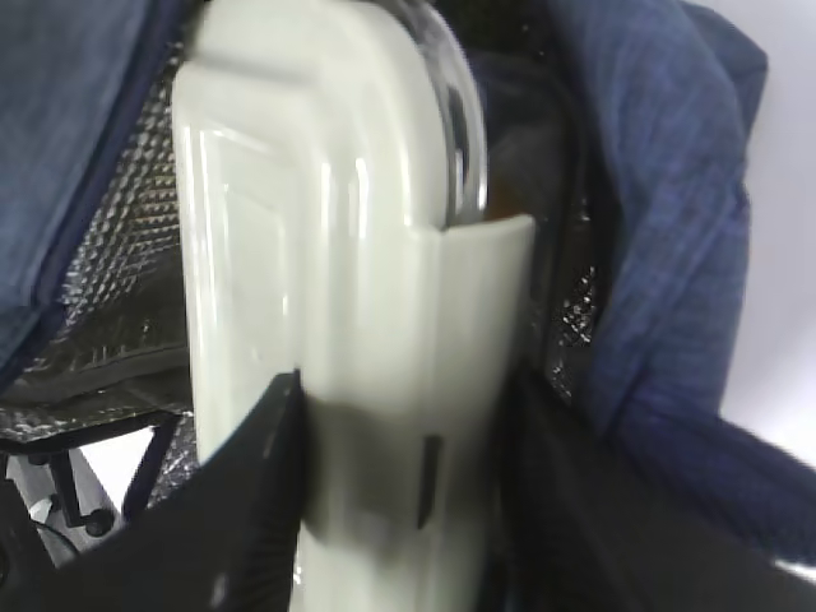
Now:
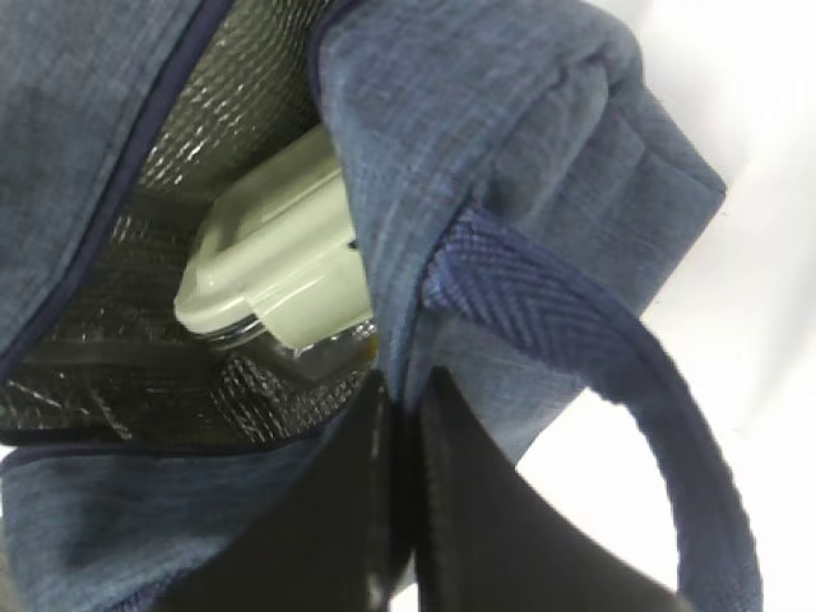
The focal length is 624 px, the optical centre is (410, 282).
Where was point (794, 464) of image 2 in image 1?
out of view
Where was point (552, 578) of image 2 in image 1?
on the gripper
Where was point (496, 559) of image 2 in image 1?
on the gripper
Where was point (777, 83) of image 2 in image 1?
out of view
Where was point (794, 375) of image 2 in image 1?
out of view
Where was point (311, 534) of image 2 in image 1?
on the gripper
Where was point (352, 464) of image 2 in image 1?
on the gripper
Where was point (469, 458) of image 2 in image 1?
on the gripper
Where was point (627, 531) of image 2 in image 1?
out of view
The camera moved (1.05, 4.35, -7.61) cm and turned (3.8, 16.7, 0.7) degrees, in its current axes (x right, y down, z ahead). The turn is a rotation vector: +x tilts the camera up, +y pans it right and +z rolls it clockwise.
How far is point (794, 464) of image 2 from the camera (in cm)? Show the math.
In image 1: out of view, so can't triangulate
Estimated depth ≈ 23.7 cm
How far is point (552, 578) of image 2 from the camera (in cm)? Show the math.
In image 1: it moves with the camera, so can't triangulate
Estimated depth ≈ 6.0 cm
